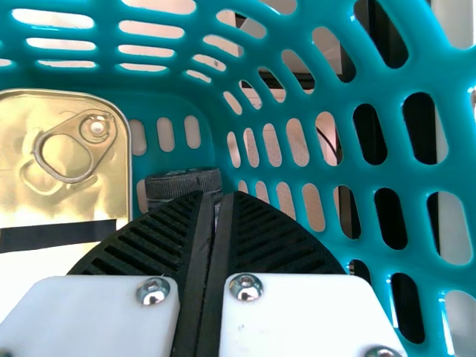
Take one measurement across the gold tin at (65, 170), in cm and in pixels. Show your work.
Actual span ≈ 5.0 cm
Edge pixels: (65, 92), (65, 222)
Span in pixels = 222 − 92 = 130 px
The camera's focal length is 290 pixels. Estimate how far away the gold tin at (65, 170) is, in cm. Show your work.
Depth = focal length × actual span ÷ span in pixels = 290 × 5.0 ÷ 130 = 11.2 cm
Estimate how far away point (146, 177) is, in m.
0.157
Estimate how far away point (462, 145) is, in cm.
7.5
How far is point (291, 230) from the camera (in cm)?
10.0
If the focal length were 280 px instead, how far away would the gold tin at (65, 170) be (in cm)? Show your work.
Depth = focal length × actual span ÷ span in pixels = 280 × 5.0 ÷ 130 = 10.8 cm
